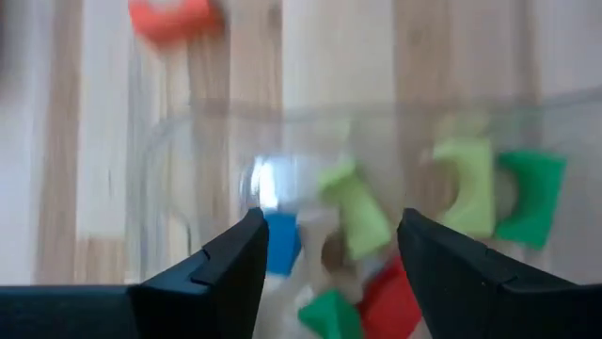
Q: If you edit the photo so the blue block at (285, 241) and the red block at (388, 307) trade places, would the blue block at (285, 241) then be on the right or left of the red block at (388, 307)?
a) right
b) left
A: a)
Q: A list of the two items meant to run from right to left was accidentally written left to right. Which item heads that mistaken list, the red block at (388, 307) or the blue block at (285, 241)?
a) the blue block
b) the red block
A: a)
